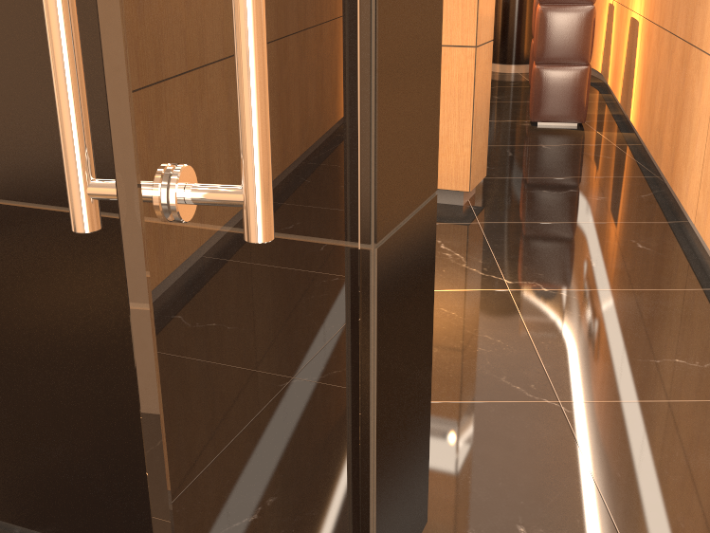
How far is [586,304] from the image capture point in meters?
3.63

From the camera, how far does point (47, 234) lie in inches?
70.5

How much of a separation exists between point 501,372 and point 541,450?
51 centimetres

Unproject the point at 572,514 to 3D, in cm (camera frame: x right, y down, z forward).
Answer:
(59, 67, 228)

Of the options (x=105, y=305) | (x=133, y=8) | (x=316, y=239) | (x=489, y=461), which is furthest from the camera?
(x=489, y=461)

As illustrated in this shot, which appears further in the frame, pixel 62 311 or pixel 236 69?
pixel 62 311

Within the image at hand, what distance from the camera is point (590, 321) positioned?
136 inches

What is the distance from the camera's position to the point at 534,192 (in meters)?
5.32

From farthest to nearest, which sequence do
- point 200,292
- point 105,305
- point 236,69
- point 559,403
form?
point 559,403
point 105,305
point 200,292
point 236,69

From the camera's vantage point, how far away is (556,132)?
706 centimetres

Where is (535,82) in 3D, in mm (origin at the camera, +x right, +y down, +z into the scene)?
(1537, -1573, 7187)

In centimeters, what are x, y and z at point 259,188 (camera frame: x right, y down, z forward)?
(-7, -6, 65)

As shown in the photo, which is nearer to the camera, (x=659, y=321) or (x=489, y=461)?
(x=489, y=461)

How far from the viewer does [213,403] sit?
79 centimetres

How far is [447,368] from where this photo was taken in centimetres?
308

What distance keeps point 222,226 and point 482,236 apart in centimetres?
381

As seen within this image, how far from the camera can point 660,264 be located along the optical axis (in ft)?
13.4

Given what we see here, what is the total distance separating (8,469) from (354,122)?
52.9 inches

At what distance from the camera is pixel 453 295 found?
12.3ft

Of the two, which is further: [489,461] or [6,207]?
[489,461]

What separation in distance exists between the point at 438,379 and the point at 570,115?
4.80 meters

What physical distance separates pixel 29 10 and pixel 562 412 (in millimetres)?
2012

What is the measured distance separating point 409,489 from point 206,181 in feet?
4.53
